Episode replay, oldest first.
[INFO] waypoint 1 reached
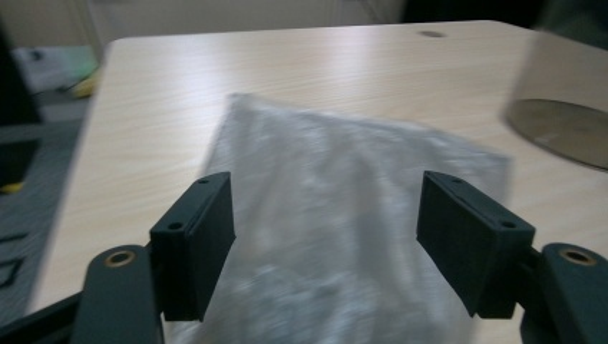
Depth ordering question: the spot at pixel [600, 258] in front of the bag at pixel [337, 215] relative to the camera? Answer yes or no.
Yes
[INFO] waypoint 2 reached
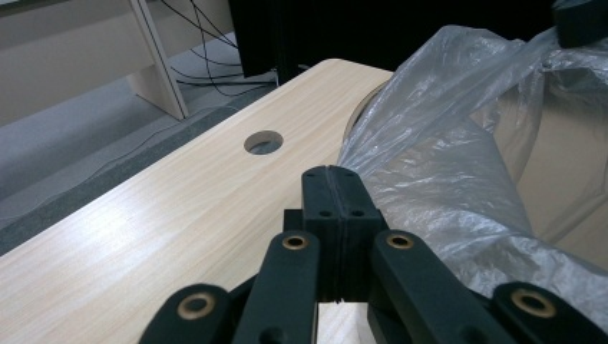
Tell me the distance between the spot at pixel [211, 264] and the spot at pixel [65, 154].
That's roughly 67.0 in.
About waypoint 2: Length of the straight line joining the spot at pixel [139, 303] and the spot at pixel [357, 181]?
Around 9.4 in, point to point.
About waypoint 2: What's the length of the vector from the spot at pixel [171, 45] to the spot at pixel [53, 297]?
I get 57.9 in.
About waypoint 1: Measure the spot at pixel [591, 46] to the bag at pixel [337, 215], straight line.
Around 10.1 in, point to point.
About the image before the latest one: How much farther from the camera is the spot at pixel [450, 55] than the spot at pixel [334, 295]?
It's 13.1 in farther away.
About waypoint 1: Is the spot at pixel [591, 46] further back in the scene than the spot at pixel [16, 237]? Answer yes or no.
No
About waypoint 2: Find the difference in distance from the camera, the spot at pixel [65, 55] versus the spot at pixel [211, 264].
My estimate is 36.4 in.
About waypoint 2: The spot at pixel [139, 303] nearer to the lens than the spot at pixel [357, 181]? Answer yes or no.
No
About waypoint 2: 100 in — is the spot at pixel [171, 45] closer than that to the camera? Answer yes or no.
Yes
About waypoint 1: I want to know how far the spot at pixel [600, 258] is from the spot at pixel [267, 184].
Approximately 7.2 in.
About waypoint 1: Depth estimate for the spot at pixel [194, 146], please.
Its depth is about 10.1 in.
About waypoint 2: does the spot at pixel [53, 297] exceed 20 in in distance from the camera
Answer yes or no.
No
